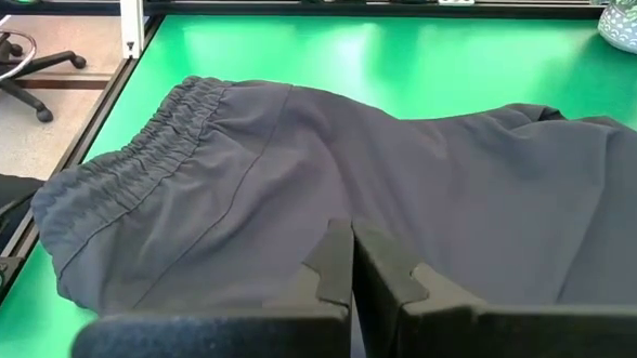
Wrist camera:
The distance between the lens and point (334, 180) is 289mm.
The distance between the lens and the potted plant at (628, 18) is 413mm.
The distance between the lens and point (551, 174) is 309mm.
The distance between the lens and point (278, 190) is 271mm.
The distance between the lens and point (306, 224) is 264mm.
